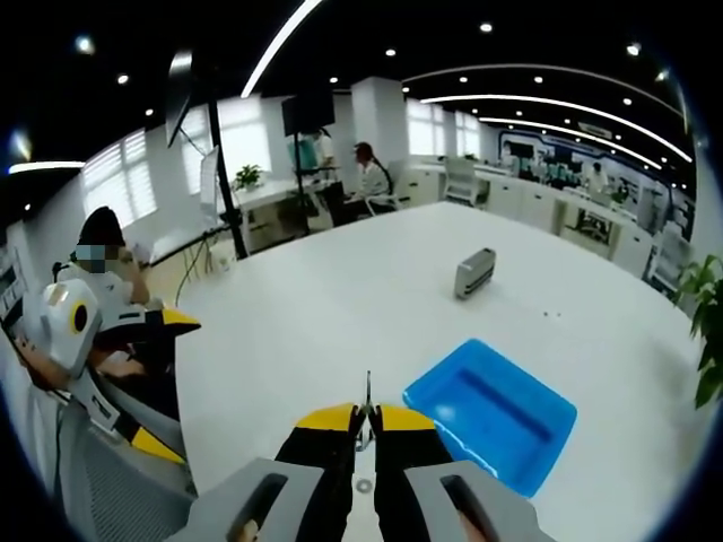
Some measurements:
Pixel 328,277 sits 0.5 metres from the camera.
Pixel 430,192 sits 3.0 metres from the camera.
Pixel 520,200 sits 2.0 metres from the camera.
Pixel 312,398 sits 0.3 metres from the camera.
Pixel 346,143 sits 4.0 metres from the camera.
Pixel 336,216 sits 2.4 metres from the camera.
